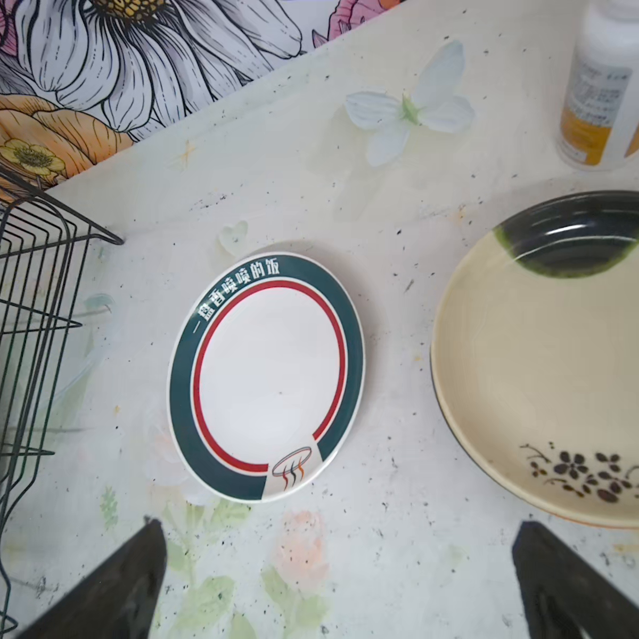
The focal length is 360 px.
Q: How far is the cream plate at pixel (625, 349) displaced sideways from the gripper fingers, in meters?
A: 0.149 m right.
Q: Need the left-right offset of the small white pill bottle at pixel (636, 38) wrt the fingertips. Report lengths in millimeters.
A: From here, 132 mm right.
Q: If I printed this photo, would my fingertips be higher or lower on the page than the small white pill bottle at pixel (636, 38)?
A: In the photo, the fingertips appear lower than the small white pill bottle at pixel (636, 38).
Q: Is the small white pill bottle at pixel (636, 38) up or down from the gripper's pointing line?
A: To aim directly at the small white pill bottle at pixel (636, 38), the end effector must shift, in its own frame, up.
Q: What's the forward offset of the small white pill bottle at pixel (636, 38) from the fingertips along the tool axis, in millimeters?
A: The small white pill bottle at pixel (636, 38) is 133 mm ahead.
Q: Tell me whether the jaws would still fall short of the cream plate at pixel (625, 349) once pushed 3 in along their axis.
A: Yes
